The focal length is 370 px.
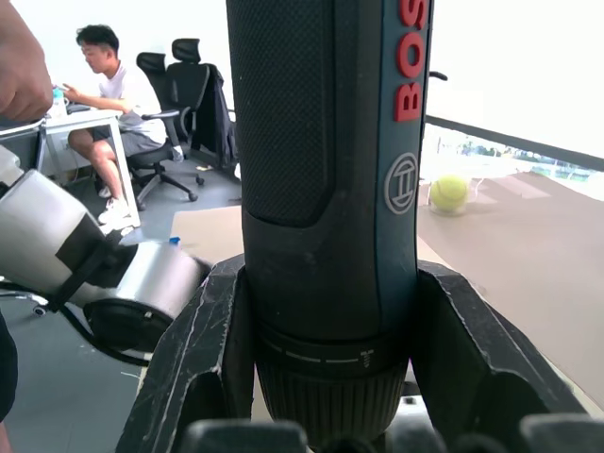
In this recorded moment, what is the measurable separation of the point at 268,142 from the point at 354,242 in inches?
0.90

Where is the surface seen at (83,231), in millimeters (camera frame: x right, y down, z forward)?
(-151, 8, 246)

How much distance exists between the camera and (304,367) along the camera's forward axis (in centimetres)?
7.6

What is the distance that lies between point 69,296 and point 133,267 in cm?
4.3

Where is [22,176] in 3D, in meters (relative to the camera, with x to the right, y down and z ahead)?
(-0.182, -0.028, 0.232)

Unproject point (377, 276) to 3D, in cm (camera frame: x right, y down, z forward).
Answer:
(1.3, 1.0, 6.9)

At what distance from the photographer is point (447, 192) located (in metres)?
0.643

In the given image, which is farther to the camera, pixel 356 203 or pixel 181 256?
pixel 181 256

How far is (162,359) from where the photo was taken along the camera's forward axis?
0.194ft

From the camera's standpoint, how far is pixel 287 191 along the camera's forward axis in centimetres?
6.4

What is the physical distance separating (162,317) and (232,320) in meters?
0.200

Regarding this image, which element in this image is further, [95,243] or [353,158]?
[95,243]

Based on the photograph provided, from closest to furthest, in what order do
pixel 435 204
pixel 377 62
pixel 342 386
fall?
pixel 377 62 < pixel 342 386 < pixel 435 204

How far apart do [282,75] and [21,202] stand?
0.233 meters

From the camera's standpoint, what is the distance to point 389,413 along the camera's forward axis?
0.290 feet

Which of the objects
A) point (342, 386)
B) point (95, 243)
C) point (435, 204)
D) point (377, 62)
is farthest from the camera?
point (435, 204)

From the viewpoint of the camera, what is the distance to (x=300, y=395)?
8.0 cm

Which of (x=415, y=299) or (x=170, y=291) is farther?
(x=170, y=291)

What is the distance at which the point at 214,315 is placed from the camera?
2.56 inches

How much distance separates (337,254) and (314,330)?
1.8 centimetres

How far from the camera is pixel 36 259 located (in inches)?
8.93

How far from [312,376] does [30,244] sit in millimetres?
225

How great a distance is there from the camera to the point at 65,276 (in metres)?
0.239
